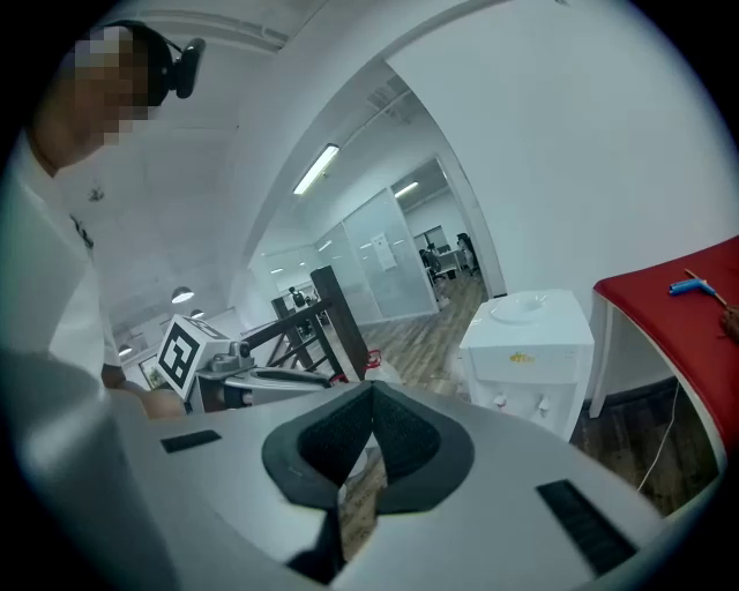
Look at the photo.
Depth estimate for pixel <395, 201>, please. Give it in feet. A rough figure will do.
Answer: 9
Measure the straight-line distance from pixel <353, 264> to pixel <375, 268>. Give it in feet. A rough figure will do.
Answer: 2
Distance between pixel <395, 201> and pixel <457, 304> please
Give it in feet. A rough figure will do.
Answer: 7
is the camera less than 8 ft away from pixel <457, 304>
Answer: no
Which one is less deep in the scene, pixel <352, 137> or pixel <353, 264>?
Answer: pixel <352, 137>
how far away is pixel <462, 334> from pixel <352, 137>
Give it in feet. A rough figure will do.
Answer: 10
